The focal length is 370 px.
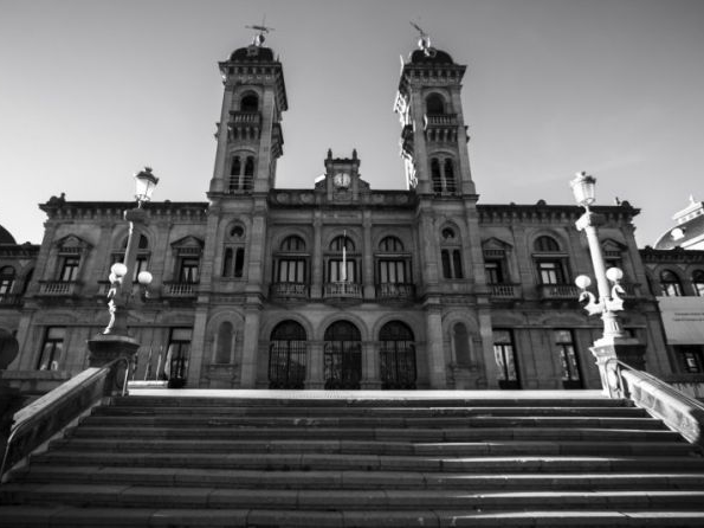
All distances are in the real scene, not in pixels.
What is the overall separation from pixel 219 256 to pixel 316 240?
611 cm

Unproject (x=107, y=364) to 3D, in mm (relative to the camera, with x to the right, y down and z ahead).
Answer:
(-6318, 2574, 9237)

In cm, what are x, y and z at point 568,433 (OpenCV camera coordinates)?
(446, 350, 768)

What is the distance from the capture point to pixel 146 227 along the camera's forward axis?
24.8 metres

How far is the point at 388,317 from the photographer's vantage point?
73.1 ft

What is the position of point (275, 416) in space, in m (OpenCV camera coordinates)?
(-1.78, 3.49, 8.36)

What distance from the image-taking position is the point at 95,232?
2482 centimetres

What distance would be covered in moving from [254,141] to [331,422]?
22417 mm

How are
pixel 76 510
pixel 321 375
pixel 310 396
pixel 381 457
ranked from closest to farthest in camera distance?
pixel 76 510 → pixel 381 457 → pixel 310 396 → pixel 321 375

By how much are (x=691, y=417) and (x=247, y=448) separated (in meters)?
8.77

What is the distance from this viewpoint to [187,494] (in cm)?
545

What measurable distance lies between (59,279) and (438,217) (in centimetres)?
2517

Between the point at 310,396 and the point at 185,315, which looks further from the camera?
the point at 185,315

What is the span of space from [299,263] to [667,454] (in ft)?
63.8

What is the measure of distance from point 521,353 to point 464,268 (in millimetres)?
6231

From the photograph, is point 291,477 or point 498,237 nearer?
point 291,477

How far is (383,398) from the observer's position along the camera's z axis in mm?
9279

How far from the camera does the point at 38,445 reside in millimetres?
6576

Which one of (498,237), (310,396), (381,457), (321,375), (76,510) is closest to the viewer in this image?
(76,510)

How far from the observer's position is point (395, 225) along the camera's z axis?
2460 centimetres

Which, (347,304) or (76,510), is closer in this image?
(76,510)

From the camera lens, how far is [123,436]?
24.3 feet

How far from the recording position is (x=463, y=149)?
25.8 m
